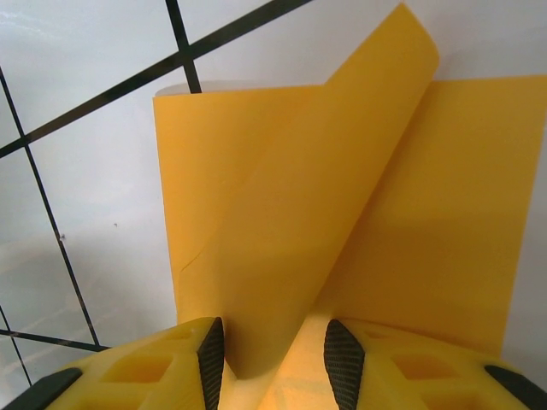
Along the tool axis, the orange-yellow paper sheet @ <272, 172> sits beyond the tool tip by 1.0 centimeters.
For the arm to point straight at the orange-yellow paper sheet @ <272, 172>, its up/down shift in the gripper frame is 4.3 centimeters up.
